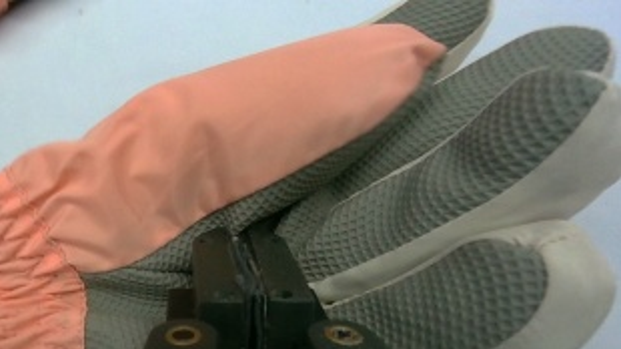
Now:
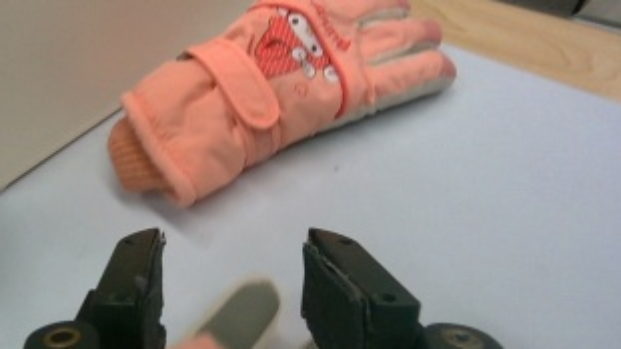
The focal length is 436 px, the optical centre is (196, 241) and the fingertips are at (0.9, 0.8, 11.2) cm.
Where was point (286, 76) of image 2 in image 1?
out of view
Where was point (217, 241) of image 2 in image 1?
out of view
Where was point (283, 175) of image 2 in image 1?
[22, 31]
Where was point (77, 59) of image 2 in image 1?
out of view
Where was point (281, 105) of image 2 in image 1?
out of view
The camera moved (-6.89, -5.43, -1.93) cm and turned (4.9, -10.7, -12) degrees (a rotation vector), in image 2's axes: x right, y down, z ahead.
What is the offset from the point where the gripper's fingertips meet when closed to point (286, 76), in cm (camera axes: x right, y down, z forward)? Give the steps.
Match in image 1: out of view, so can't triangulate
Depth ≈ 22.0 cm
Right of the camera = (x − centre x) × depth ÷ focal length = (286 − 196) × 22.0 ÷ 436 = 4.5 cm
Down from the camera = (y − centre y) × depth ÷ focal length = (76 − 241) × 22.0 ÷ 436 = -8.3 cm
From the fingertips = (right, down, depth) − fingertips = (4.5, -8.3, 22.0) − (0.9, 0.8, 11.2) = (3.6, -9.1, 10.8) cm
Between the fingers? no
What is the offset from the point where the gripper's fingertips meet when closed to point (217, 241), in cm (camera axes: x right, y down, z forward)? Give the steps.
Match in image 1: out of view, so can't triangulate
Depth ≈ 22.0 cm
Right of the camera = (x − centre x) × depth ÷ focal length = (217 − 196) × 22.0 ÷ 436 = 1.1 cm
Down from the camera = (y − centre y) × depth ÷ focal length = (241 − 241) × 22.0 ÷ 436 = 0.0 cm
From the fingertips = (right, down, depth) − fingertips = (1.1, 0.0, 22.0) − (0.9, 0.8, 11.2) = (0.2, -0.8, 10.8) cm
Between the fingers? no
